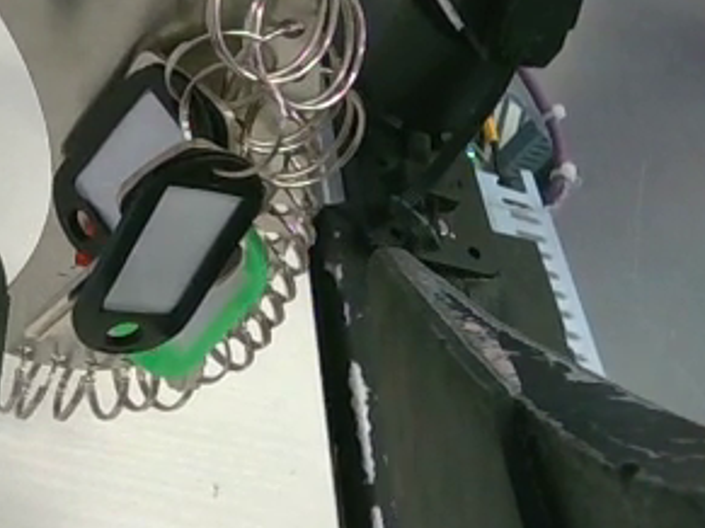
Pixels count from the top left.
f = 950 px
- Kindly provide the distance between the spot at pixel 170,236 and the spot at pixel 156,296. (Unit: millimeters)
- 14 millimeters
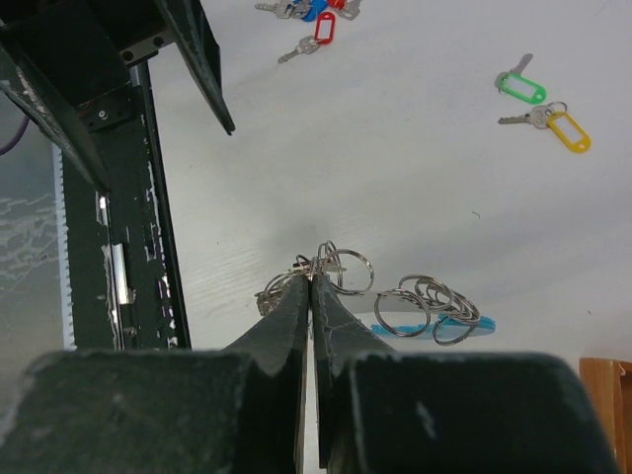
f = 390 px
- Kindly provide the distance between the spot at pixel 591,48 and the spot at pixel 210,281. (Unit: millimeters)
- 464 millimeters
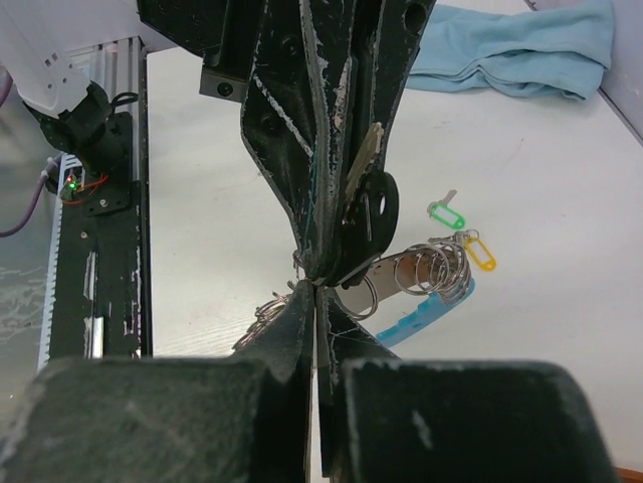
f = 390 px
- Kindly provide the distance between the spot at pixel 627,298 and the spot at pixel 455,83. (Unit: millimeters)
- 382 millimeters
